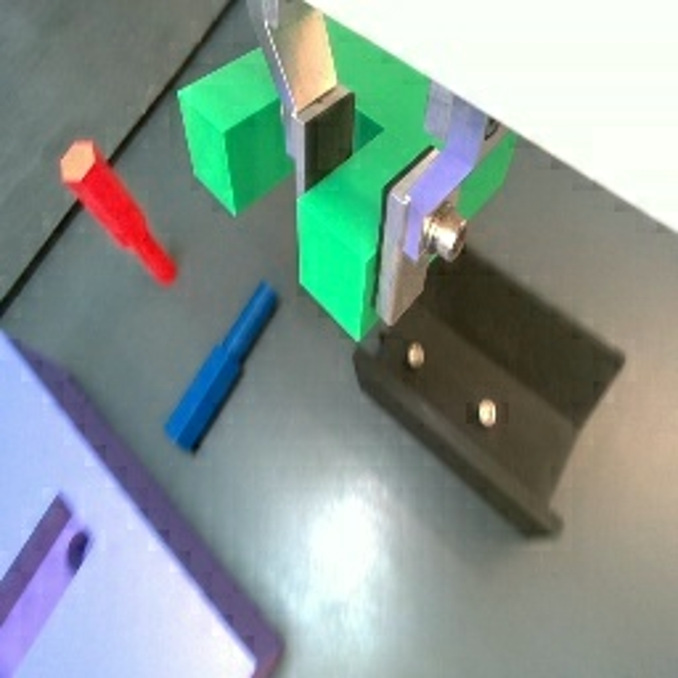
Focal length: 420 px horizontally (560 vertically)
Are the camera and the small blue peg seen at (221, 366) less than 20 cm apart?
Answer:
Nope
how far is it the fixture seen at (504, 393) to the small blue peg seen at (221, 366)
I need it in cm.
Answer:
18.0 cm
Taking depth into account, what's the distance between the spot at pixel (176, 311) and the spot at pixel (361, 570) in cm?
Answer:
19.4 cm
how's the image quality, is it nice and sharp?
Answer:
not really, it's a bit soft and blocky, with a bright glare spot on the surface.
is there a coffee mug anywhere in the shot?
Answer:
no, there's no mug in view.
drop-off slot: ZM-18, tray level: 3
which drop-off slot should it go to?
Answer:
slot ZM-18
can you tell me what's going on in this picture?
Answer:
a gripper with two metal fingers is at a green block above a dark grey surface, with a red peg, a blue peg, a black bracket-like holder and a light purple slotted part nearby.
